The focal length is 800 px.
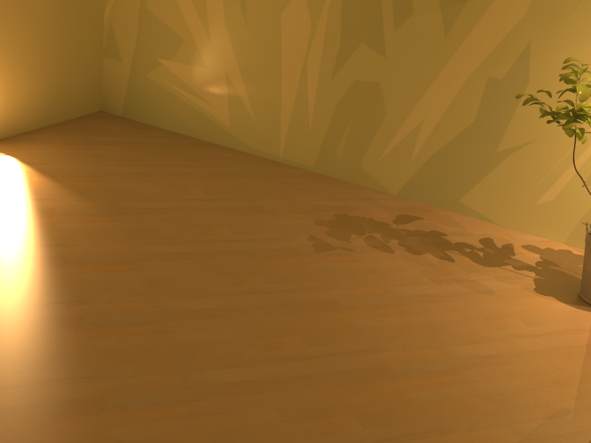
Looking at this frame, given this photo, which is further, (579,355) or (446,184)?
(446,184)

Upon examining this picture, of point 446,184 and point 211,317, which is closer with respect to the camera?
point 211,317

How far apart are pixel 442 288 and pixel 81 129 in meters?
1.97

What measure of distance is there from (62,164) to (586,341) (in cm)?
219

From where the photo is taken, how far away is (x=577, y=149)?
3233mm

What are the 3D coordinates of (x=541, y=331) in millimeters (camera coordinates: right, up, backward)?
(823, -368, -2609)

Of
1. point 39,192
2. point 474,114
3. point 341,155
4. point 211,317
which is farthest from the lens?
point 341,155

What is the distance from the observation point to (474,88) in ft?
10.9

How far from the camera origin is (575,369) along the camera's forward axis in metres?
2.41

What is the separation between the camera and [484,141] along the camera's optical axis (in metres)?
3.38

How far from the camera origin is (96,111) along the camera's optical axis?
4.14m

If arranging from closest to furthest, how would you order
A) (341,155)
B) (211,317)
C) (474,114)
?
(211,317)
(474,114)
(341,155)

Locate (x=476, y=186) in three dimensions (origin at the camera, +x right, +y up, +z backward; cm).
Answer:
(80, 15, -346)

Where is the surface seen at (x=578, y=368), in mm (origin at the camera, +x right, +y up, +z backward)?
(883, -457, -2417)

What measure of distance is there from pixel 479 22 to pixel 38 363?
7.16 feet

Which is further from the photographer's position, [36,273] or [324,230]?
[324,230]

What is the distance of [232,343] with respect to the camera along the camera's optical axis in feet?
7.51

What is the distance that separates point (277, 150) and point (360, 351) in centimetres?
167

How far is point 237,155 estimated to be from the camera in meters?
3.83

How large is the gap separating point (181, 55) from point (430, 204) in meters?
1.39

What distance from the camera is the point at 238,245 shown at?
2903mm

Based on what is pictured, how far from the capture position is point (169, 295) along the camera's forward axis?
2.50m

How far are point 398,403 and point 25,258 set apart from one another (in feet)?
4.21
